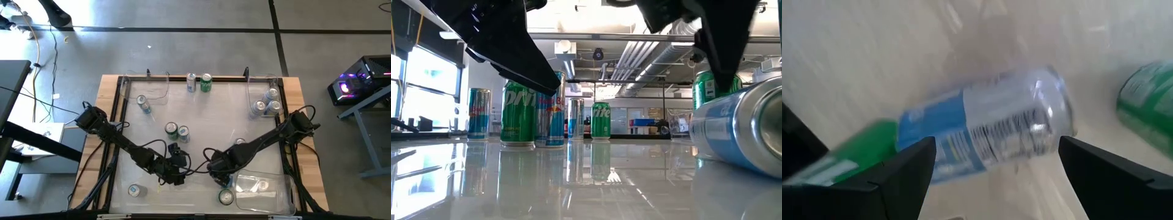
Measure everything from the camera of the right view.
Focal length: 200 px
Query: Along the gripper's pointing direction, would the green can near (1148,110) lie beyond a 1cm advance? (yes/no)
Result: yes
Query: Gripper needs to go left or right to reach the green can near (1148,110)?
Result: right
